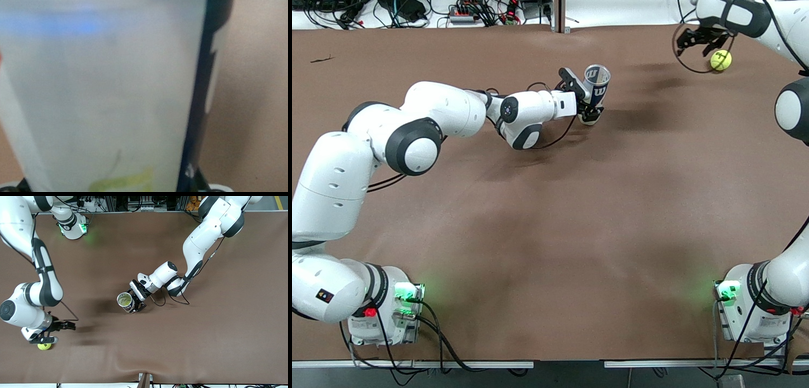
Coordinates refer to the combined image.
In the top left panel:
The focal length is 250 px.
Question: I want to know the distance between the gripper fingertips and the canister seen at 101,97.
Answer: It's 4.3 inches.

